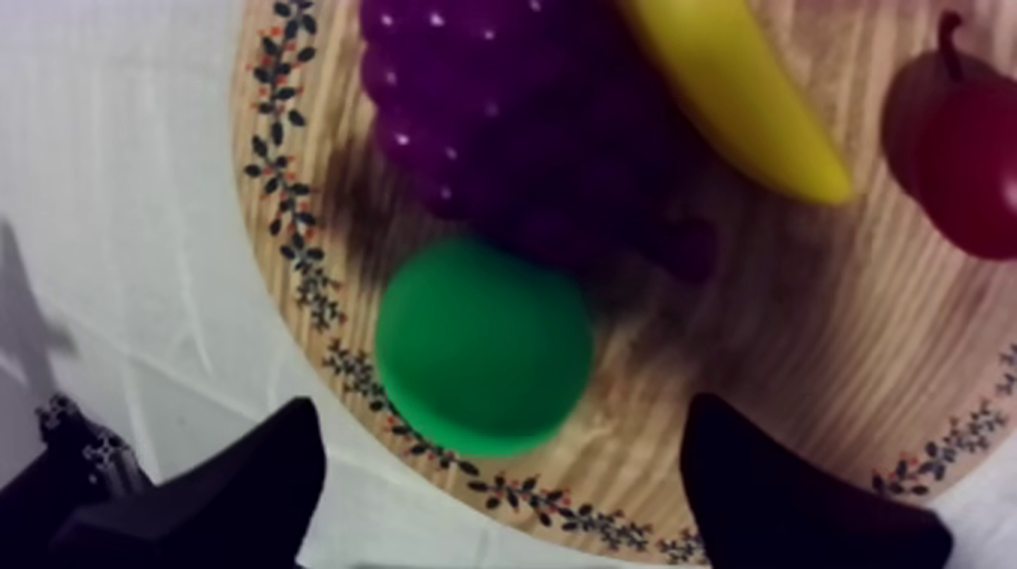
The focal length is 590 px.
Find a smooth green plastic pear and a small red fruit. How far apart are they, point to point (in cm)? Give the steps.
Smooth green plastic pear: at (483, 347), depth ≈ 15.1 cm
Small red fruit: at (963, 143), depth ≈ 10.7 cm
Difference in the image plane ≈ 12.4 cm
Depth difference = 15.1 - 10.7 = 4.4 cm
Total distance = √(difference in the image plane² + depth difference²) = √(12.4² + 4.4²) = 13.2 cm
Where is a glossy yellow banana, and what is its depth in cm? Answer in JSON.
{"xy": [734, 93], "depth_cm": 12.2}
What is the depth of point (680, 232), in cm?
13.5
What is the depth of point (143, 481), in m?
0.347
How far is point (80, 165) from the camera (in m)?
0.241
